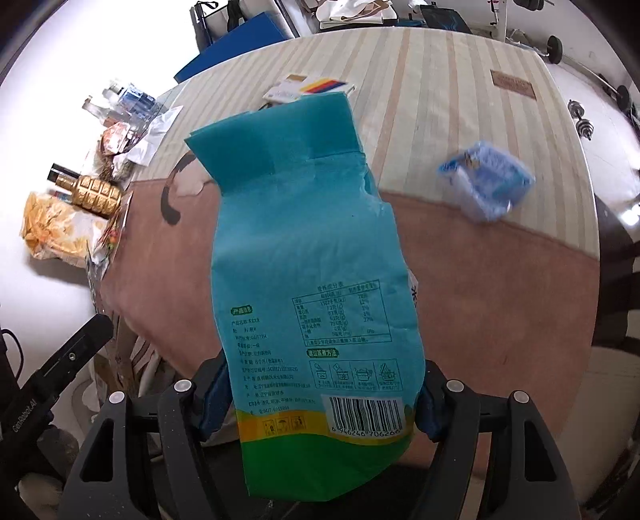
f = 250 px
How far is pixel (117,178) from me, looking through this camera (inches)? 19.4 in
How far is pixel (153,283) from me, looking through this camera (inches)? 15.4 in
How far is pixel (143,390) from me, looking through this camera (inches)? 22.6 in
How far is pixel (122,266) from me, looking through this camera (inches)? 17.6 in
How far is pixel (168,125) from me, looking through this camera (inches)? 19.7 in
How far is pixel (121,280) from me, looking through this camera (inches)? 17.4 in
